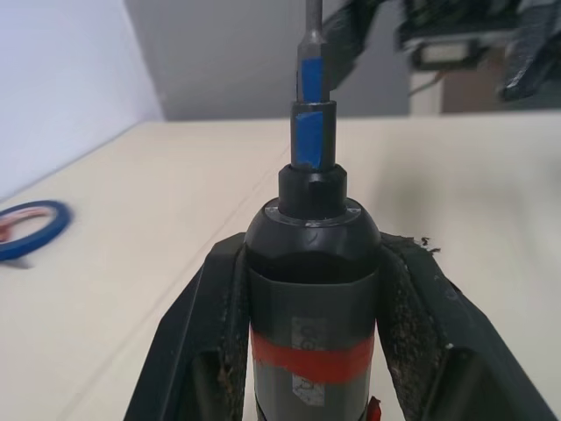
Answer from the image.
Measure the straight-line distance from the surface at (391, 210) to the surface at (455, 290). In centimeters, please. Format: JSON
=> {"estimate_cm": 27.1}
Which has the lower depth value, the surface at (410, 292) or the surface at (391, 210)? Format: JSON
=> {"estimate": "surface at (410, 292)"}
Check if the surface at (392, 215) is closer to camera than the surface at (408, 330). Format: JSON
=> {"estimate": false}
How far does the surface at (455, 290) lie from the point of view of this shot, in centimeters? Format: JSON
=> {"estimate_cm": 6.6}
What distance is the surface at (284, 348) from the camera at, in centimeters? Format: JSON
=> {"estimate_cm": 8.0}
